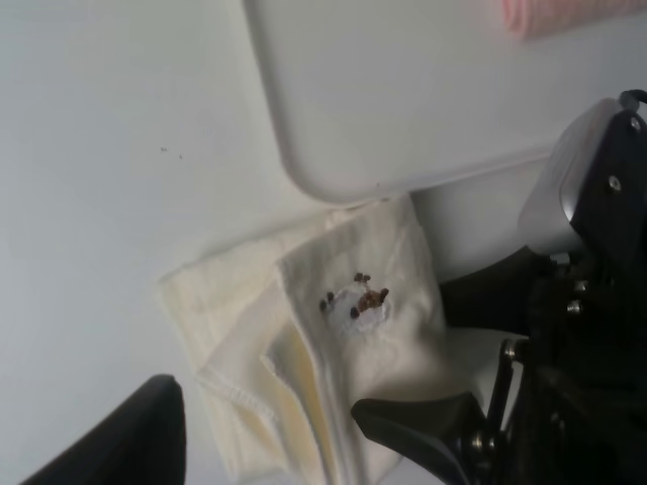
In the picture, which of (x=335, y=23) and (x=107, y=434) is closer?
(x=107, y=434)

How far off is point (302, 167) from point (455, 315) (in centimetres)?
11.5

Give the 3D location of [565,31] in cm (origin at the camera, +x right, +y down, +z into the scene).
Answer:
(13.8, -11.9, 35.6)

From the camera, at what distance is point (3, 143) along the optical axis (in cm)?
30.5

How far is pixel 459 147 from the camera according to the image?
351mm

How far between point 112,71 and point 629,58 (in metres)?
0.29

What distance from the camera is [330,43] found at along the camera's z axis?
0.33 meters

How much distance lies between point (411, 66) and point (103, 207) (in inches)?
7.14

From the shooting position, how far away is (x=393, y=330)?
30.8 centimetres

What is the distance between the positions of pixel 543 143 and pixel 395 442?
0.656 ft

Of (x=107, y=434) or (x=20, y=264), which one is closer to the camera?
(x=107, y=434)

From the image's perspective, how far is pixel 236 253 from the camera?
0.33 metres

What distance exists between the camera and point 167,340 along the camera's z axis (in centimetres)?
32.9

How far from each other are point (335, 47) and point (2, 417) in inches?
10.16

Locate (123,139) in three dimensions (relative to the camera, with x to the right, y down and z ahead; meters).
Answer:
(-0.102, -0.051, 0.316)

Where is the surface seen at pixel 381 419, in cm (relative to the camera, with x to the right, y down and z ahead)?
(2.4, 7.7, 26.3)

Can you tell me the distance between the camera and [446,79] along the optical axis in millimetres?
345

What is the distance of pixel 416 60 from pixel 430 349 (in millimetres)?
157

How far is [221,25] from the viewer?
0.32m

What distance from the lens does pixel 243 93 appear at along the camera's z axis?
0.33 m

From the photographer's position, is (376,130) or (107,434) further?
(376,130)
